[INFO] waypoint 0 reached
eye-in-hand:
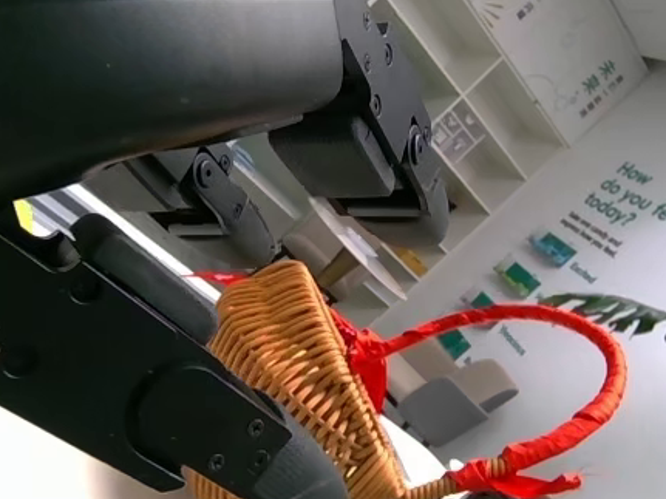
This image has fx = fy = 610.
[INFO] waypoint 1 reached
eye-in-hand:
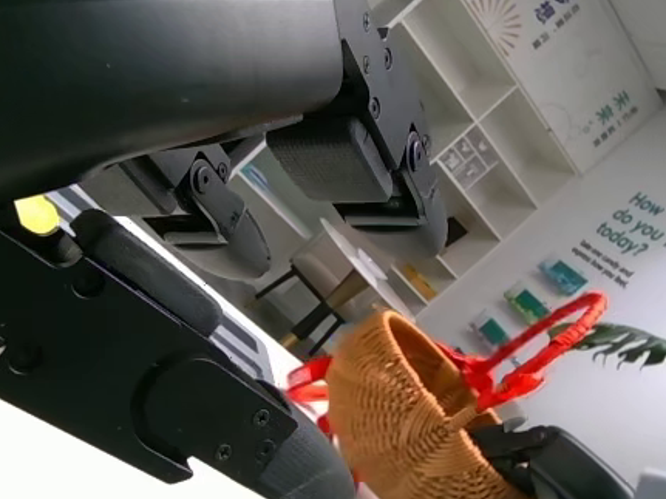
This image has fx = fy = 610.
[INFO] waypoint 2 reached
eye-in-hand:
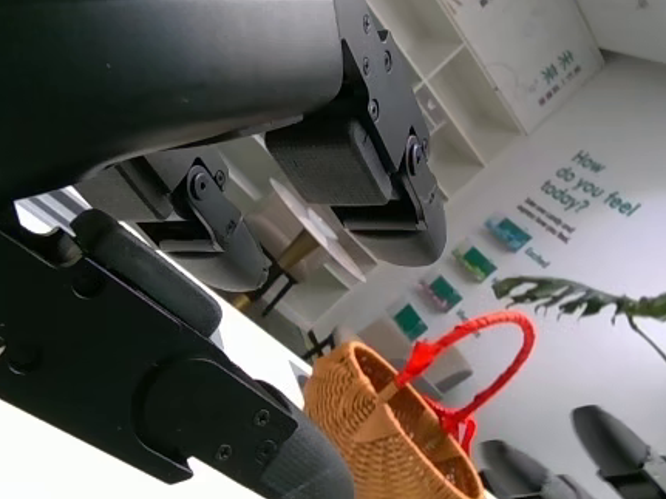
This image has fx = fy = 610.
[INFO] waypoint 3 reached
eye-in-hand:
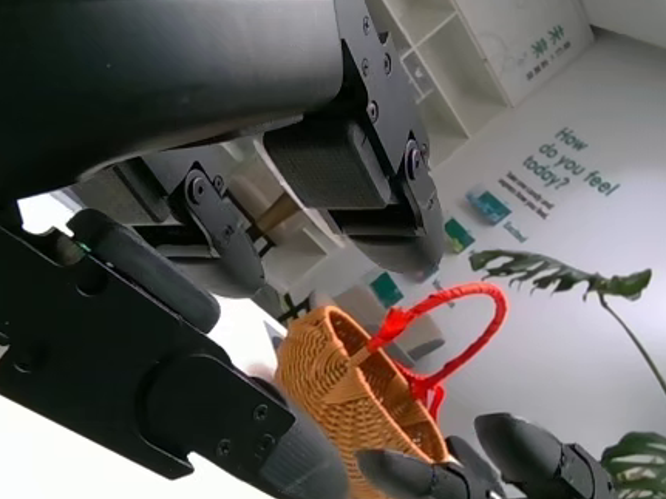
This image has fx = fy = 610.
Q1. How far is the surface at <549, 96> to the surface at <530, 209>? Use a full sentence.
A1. Measured in 3D, the distance from the surface at <549, 96> to the surface at <530, 209> is 92 centimetres.

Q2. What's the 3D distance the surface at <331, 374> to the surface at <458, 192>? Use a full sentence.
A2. A string stretched from the surface at <331, 374> to the surface at <458, 192> would measure 375 centimetres.

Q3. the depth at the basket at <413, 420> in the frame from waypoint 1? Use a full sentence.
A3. The estimated depth of the basket at <413, 420> in the frame from waypoint 1 from the camera is 41 centimetres.

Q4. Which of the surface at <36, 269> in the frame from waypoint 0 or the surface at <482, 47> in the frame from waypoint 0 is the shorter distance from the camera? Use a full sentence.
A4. Comparing how far the surface at <36, 269> in the frame from waypoint 0 and the surface at <482, 47> in the frame from waypoint 0 are from the camera, the nearer is the surface at <36, 269> in the frame from waypoint 0.

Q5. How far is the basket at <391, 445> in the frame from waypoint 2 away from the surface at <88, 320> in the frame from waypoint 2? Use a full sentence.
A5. As the crow flies, the basket at <391, 445> in the frame from waypoint 2 to the surface at <88, 320> in the frame from waypoint 2 is 41 centimetres.

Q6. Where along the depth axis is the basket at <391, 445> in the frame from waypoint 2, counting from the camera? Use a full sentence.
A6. From where the picture was taken, the basket at <391, 445> in the frame from waypoint 2 is about 47 centimetres away.

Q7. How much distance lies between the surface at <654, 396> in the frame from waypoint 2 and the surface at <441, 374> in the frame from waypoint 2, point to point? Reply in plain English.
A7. Straight-line distance, the surface at <654, 396> in the frame from waypoint 2 to the surface at <441, 374> in the frame from waypoint 2: 101 centimetres.

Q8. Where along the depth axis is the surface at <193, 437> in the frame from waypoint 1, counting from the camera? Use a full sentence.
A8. Seen from the camera, the surface at <193, 437> in the frame from waypoint 1 lies at a depth of 10 centimetres.

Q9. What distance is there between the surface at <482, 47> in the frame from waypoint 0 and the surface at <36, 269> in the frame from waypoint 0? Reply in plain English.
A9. Straight-line distance, the surface at <482, 47> in the frame from waypoint 0 to the surface at <36, 269> in the frame from waypoint 0: 420 centimetres.

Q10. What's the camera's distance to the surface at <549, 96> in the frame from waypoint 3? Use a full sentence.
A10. The camera is separated from the surface at <549, 96> in the frame from waypoint 3 by 408 centimetres.

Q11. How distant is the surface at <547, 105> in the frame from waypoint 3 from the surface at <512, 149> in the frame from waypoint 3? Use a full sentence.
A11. A string stretched from the surface at <512, 149> in the frame from waypoint 3 to the surface at <547, 105> in the frame from waypoint 3 would measure 38 centimetres.

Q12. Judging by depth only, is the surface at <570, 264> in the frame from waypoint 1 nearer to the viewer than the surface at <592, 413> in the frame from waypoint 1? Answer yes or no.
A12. No.

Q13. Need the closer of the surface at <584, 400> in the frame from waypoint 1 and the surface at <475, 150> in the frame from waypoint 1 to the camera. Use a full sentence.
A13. Between the surface at <584, 400> in the frame from waypoint 1 and the surface at <475, 150> in the frame from waypoint 1, the one more in the foreground is the surface at <584, 400> in the frame from waypoint 1.

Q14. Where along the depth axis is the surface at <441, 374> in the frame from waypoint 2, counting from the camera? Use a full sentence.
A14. The depth of the surface at <441, 374> in the frame from waypoint 2 is 322 centimetres.

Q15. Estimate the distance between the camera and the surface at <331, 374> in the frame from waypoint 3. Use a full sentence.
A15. The camera sees the surface at <331, 374> in the frame from waypoint 3 at a depth of 48 centimetres.

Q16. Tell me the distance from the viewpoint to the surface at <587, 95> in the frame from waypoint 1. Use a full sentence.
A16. The z-distance from the camera to the surface at <587, 95> in the frame from waypoint 1 is 397 centimetres.

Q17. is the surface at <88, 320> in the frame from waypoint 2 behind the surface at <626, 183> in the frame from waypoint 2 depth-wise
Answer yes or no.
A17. No.

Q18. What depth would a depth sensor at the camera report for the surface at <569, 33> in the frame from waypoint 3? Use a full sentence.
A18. The surface at <569, 33> in the frame from waypoint 3 has a depth from the camera of 410 centimetres.

